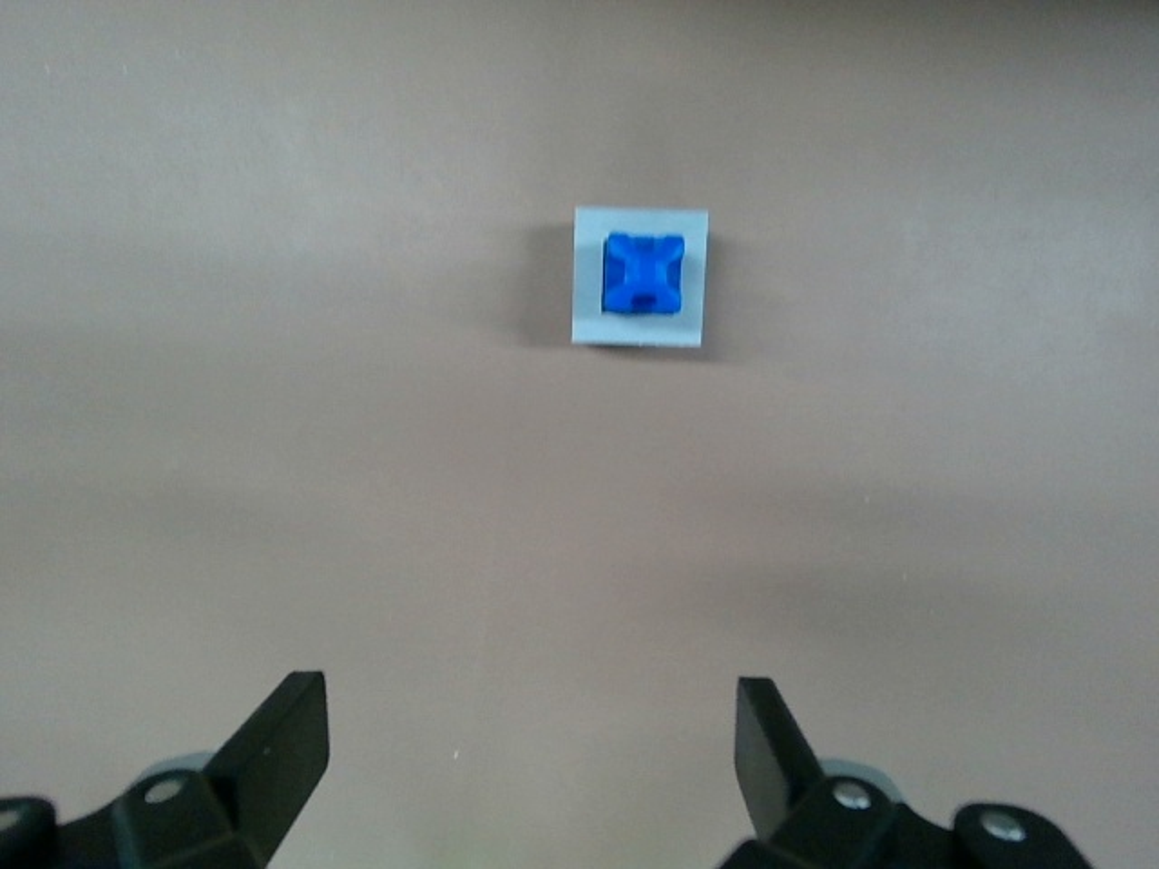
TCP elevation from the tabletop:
425 mm
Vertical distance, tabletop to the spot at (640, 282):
142 mm
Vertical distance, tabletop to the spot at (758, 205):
0 mm
